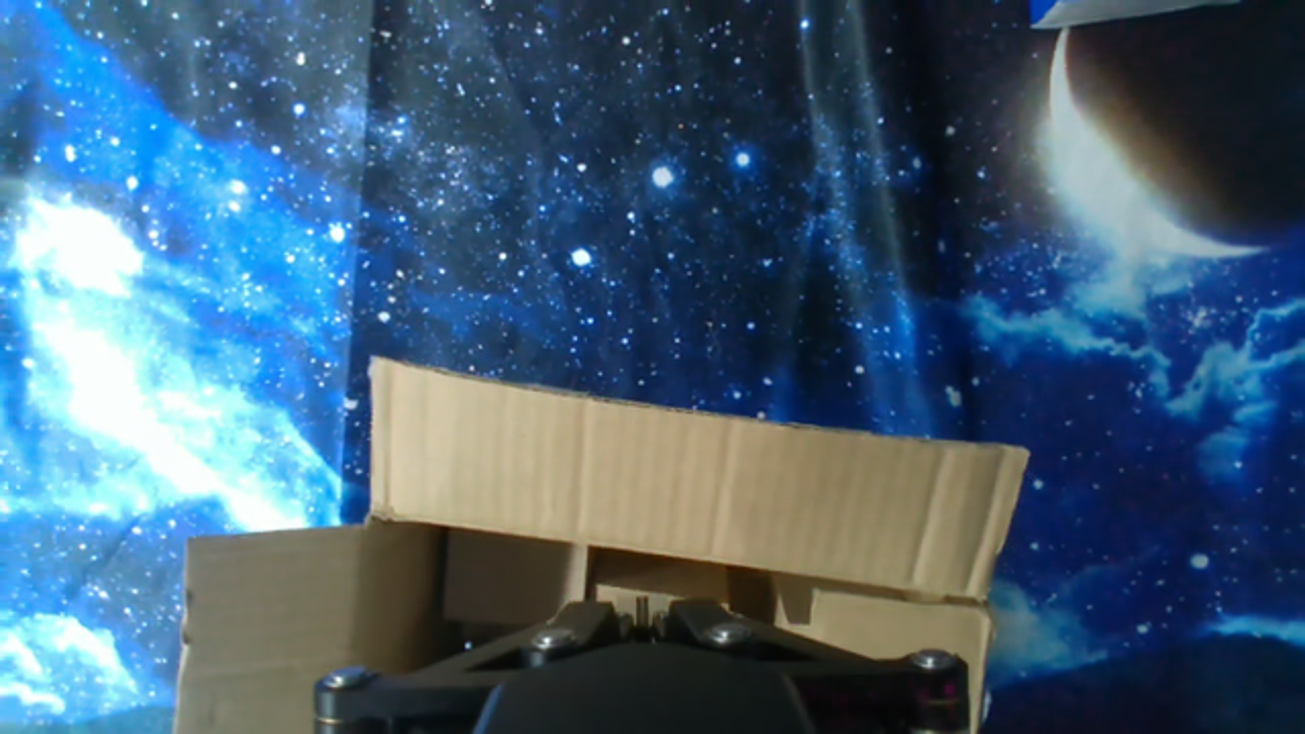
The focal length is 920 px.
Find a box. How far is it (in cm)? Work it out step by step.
Position in the image: (559, 498)
Endpoints: (188, 550), (1006, 531)
Apparent span = √((1006 − 188)² + (550 − 531)²) = 818 px
True span ≈ 24.5 cm
Depth = focal length × true span / apparent span = 920 × 24.5 / 818 = 27.6 cm
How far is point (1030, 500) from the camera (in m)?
0.430
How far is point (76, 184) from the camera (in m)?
0.440
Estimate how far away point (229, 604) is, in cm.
28.2
